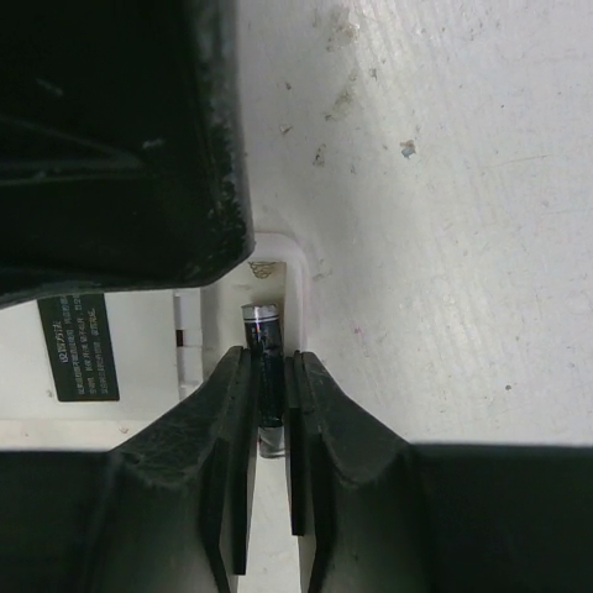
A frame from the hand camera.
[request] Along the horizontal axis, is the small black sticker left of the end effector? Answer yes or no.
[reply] yes
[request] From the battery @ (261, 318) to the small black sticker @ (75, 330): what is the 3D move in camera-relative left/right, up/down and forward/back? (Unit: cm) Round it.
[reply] left 5 centimetres, then down 0 centimetres, then forward 0 centimetres
